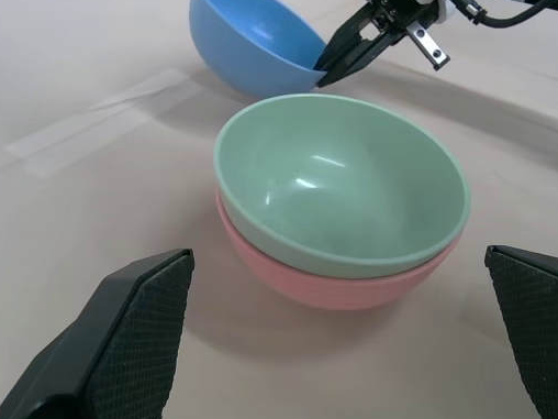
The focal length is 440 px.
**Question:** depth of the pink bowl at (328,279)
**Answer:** Estimated at 19.2cm.

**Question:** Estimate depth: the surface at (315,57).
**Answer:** Looks like 39.6cm.

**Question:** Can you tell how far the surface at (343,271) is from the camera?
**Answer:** 18.7cm or so.

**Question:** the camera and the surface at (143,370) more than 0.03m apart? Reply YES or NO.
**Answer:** YES

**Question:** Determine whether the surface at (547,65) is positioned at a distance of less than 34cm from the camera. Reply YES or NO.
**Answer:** NO

